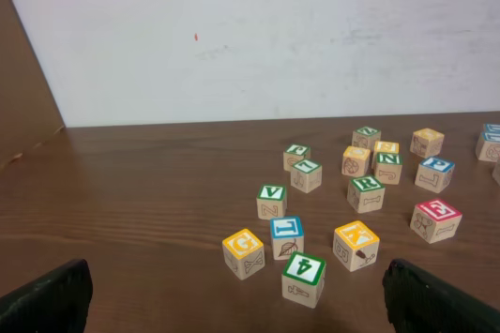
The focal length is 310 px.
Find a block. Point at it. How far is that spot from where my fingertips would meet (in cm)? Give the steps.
Where the fingertips would meet: pixel (231, 277), depth ≈ 9.5 cm
Block: pixel (304, 270), depth ≈ 25.6 cm
Ahead = object depth - fingertip depth = 25.6 - 9.5 = 16.1 cm
Right of the fingertips ≈ 5.9 cm
Down from the fingertips ≈ 5.2 cm
Straight-line distance = √(ahead² + right² + down²) = √(16.1² + 5.9² + 5.2²) = 17.9 cm
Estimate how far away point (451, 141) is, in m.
0.468
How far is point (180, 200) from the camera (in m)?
0.412
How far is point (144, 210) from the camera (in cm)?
40.0
